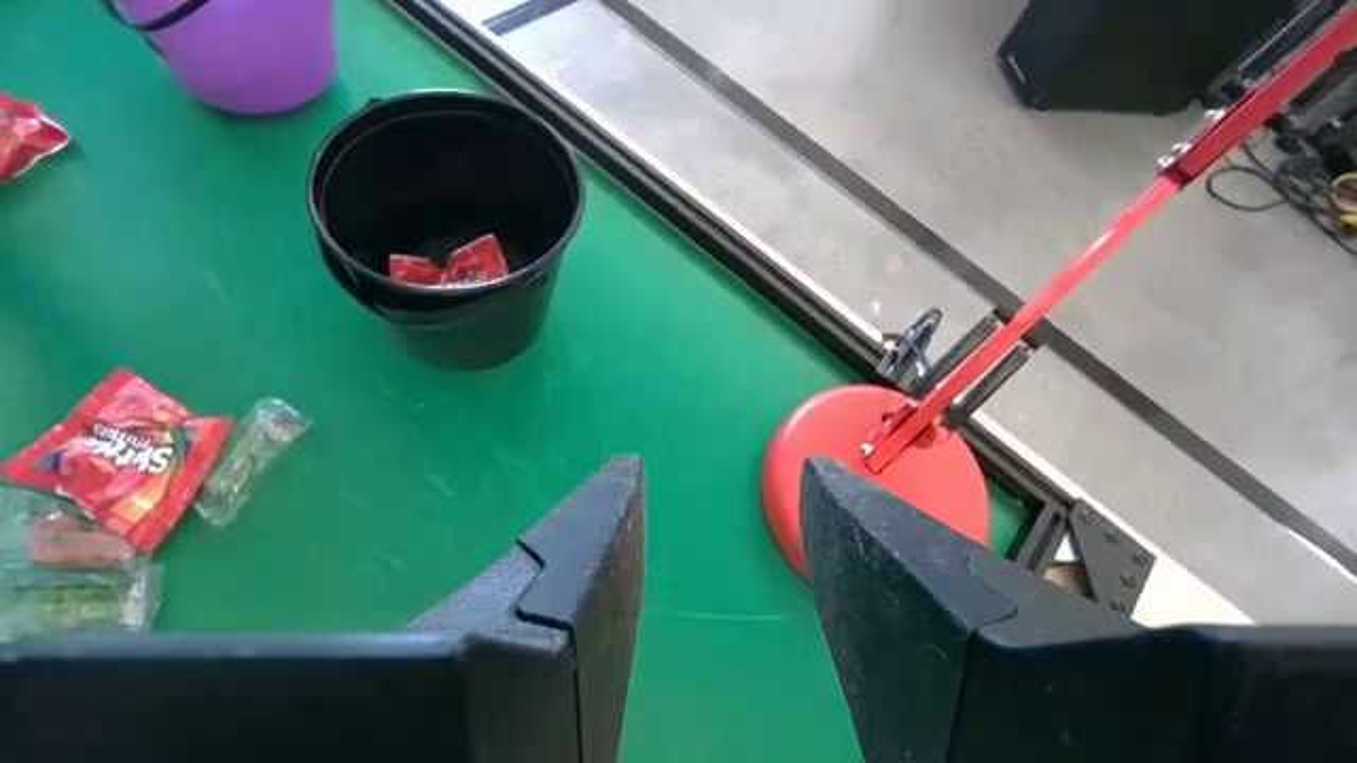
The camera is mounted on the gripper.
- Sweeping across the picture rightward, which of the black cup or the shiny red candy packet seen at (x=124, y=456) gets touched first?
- the shiny red candy packet
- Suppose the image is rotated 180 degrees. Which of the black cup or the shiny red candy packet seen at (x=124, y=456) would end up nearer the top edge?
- the shiny red candy packet
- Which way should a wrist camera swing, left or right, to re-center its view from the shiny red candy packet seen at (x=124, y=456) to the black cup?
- right
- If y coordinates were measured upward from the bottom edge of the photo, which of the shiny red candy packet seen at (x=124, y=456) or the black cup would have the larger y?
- the black cup
